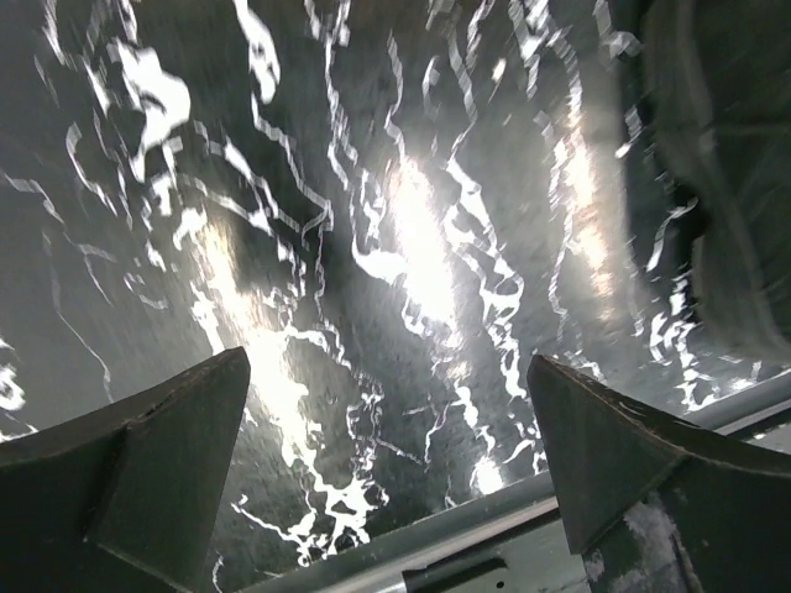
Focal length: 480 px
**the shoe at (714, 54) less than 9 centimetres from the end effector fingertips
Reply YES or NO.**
NO

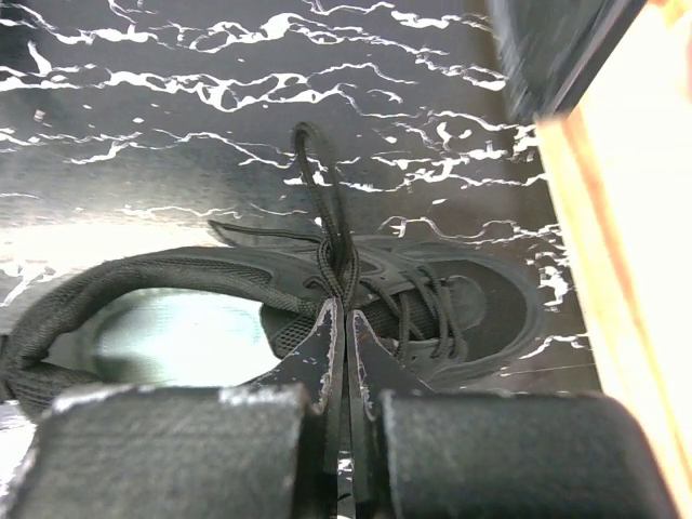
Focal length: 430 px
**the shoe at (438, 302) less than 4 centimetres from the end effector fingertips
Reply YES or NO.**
NO

